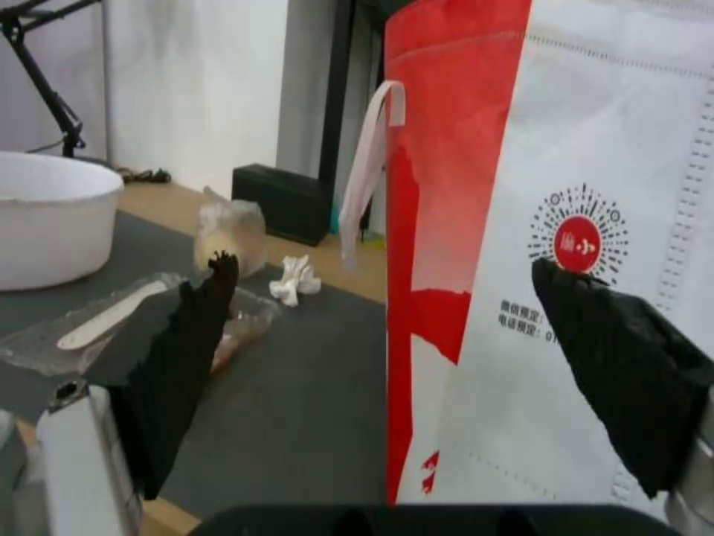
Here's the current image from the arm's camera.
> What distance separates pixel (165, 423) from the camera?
78mm
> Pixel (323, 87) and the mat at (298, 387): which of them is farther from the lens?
pixel (323, 87)
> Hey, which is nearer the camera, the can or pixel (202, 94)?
not found
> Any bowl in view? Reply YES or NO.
YES
